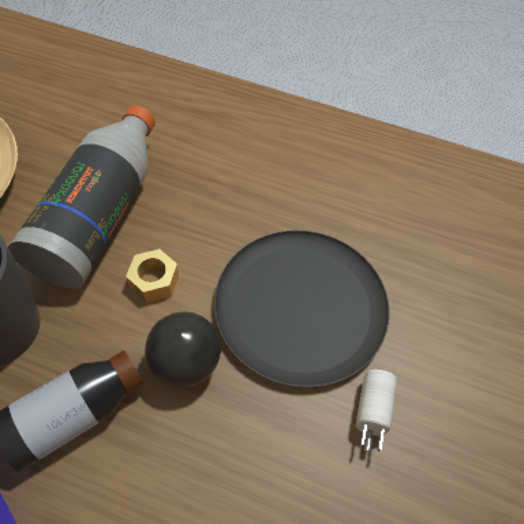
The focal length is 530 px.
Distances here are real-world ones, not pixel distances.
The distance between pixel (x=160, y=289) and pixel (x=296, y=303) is 0.119 metres.
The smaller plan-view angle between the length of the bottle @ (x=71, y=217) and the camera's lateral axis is 72 deg.
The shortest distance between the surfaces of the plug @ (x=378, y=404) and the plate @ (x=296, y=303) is 0.006 metres.
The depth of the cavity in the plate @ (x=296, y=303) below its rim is 0.008 metres.
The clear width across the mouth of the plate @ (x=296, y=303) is 0.149 metres.
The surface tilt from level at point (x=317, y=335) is 0 deg.
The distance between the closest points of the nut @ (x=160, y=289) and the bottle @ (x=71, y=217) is 0.027 metres.
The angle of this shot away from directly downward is 32 deg.
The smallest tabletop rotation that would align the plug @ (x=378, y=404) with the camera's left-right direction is 75 deg.
